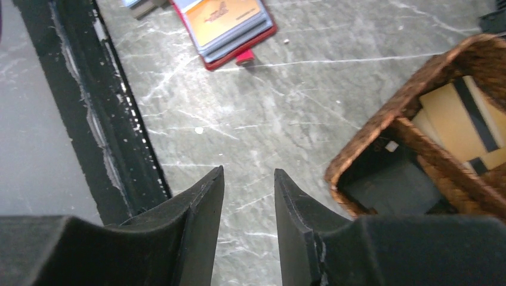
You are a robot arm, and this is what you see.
Question: Is the wicker basket at (482,187) less than 100 millimeters away from the gripper tips or not?
Answer: No

Question: Sideways distance, fingertips to the tan-orange credit card at (215,15)? Give it in mm. Roughly is fine.
Answer: left by 48

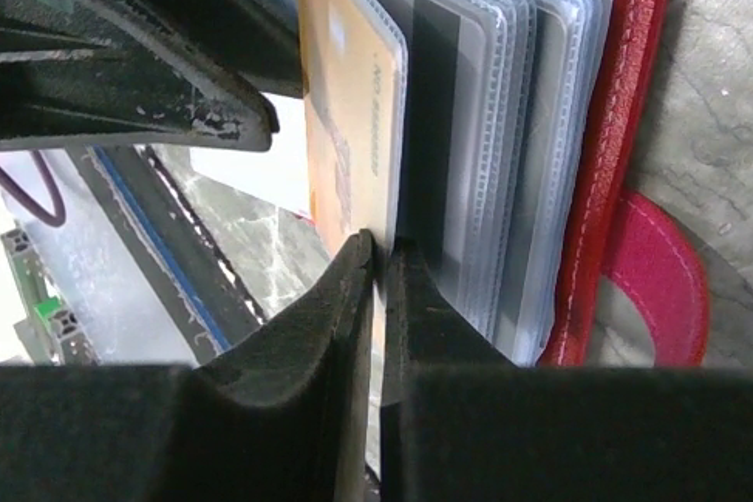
Question: Is the red card holder at (626,244) less than 26 millimeters away from the gripper tips or not?
Answer: No

Question: Sideways distance, fingertips to the tan-orange credit card at (354,45)? Give it in mm. Roughly is fine.
Answer: left by 5

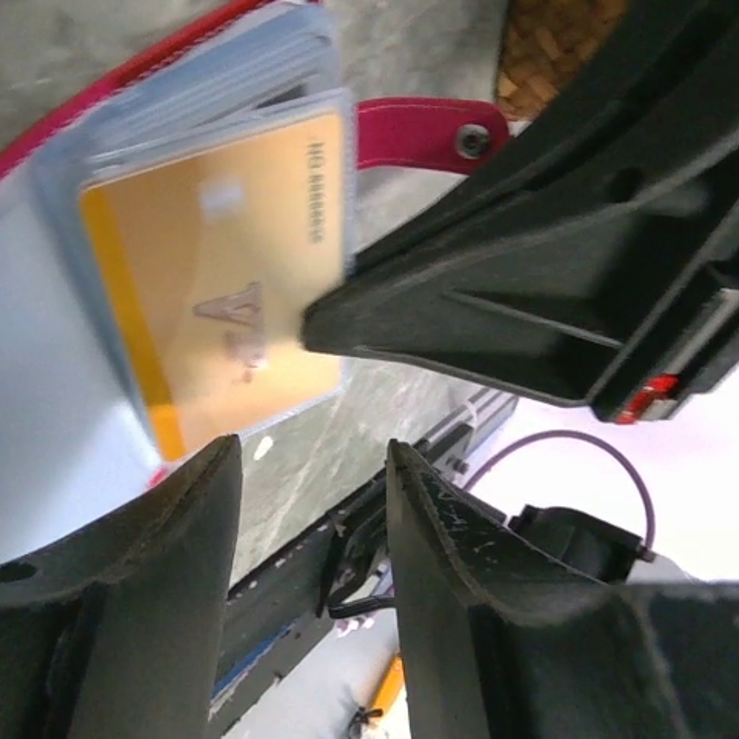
Question: Is the tan-orange credit card at (213,227) less than 30 millimeters away from the gripper tips or not?
Answer: No

Question: Sideways distance, fingertips to the red card holder at (411,130)? Give it in mm. Roughly is fine.
Answer: right by 26

